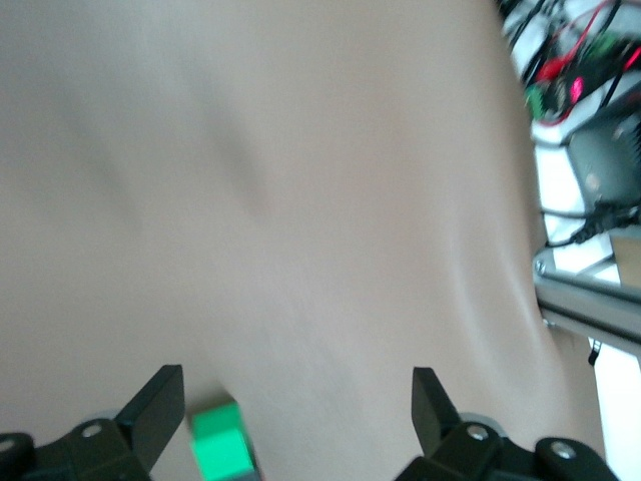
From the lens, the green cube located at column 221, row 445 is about 0.290 metres away.
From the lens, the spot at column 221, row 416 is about 0.308 metres away.
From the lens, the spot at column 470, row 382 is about 0.388 metres away.
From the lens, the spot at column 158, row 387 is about 0.130 metres away.
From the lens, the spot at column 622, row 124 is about 0.364 metres away.
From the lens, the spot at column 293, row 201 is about 0.313 metres away.
